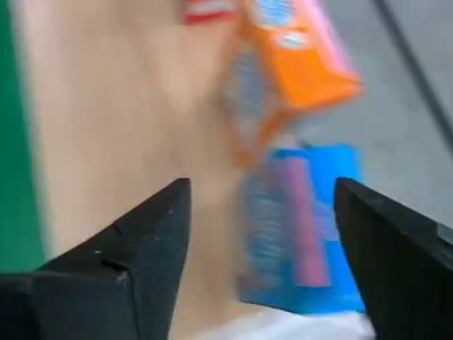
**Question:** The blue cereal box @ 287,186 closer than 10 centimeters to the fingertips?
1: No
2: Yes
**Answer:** 2

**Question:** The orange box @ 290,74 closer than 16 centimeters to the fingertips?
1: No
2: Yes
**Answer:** 2

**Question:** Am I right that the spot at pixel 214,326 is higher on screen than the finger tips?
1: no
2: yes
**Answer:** 1

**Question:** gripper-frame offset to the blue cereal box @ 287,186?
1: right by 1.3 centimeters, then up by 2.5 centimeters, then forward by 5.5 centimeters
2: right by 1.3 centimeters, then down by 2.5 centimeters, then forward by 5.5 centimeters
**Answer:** 2

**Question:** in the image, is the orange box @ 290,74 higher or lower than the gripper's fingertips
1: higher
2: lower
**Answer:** 1

